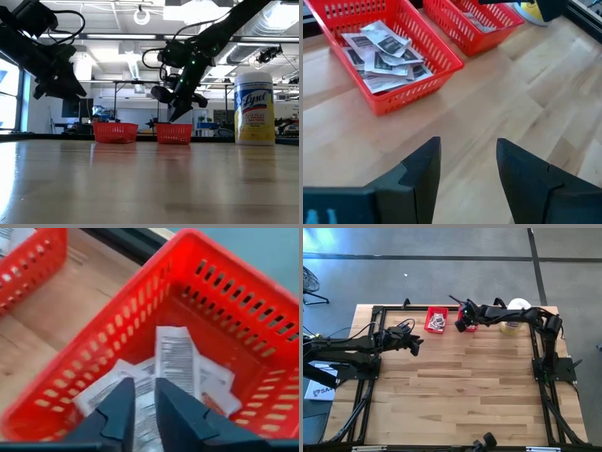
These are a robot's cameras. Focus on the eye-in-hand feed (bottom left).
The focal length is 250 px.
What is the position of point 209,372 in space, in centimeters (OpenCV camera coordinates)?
(4.1, 2.3, 17.7)

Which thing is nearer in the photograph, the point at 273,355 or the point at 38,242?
the point at 38,242

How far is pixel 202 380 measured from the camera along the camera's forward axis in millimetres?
174

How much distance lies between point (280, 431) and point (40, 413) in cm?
12.8

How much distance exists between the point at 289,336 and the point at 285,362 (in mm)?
21

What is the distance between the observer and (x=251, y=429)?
0.154 metres

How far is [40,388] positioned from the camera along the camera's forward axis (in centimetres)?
12.5

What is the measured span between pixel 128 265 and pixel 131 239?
0.068 ft

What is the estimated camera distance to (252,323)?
17.1 cm

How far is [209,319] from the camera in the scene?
0.189 metres

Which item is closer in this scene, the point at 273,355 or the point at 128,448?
the point at 128,448

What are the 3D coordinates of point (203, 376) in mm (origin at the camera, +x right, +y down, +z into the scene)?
(37, 25, 175)

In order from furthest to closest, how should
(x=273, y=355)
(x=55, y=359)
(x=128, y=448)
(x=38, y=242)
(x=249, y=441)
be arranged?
(x=273, y=355)
(x=38, y=242)
(x=55, y=359)
(x=128, y=448)
(x=249, y=441)

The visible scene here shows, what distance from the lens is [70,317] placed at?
0.615ft

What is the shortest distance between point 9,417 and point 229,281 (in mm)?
146

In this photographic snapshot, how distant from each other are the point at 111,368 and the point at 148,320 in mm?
44

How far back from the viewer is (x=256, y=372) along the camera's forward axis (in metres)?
0.186

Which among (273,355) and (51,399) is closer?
(51,399)

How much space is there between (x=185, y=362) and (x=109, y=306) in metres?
0.069

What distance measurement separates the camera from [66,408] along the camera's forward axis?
0.507 feet

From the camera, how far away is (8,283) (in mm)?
159

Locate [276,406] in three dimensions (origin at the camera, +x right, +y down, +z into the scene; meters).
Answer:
(0.073, 0.039, 0.152)

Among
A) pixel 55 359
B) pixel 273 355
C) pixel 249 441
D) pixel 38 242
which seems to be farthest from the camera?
pixel 273 355
